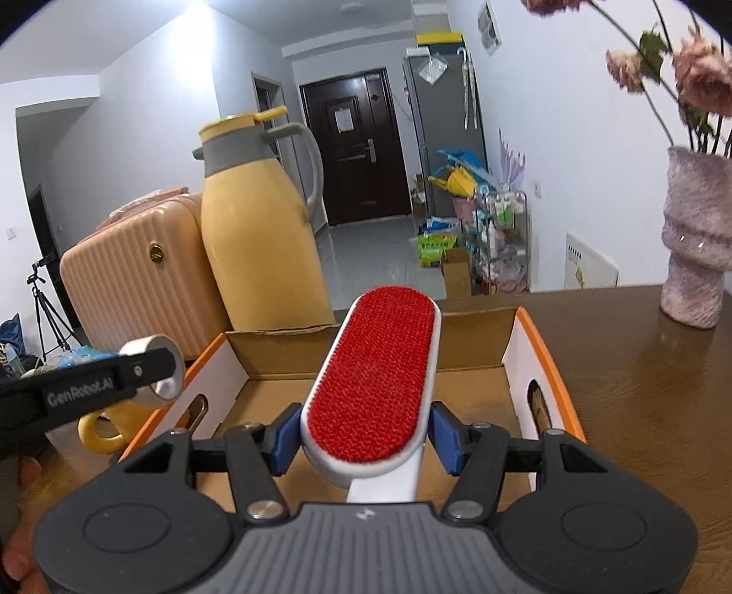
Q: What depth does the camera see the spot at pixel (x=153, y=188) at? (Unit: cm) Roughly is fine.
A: 238 centimetres from the camera.
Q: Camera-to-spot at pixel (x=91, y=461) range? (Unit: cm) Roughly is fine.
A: 30 centimetres, roughly.
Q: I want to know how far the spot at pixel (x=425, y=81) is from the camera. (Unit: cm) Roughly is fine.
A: Roughly 218 centimetres.
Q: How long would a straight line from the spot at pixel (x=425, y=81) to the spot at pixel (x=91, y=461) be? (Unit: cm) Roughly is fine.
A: Roughly 299 centimetres.
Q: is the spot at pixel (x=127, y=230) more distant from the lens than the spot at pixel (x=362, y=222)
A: no
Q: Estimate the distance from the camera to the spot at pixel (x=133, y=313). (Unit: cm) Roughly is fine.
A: Maybe 42 centimetres.
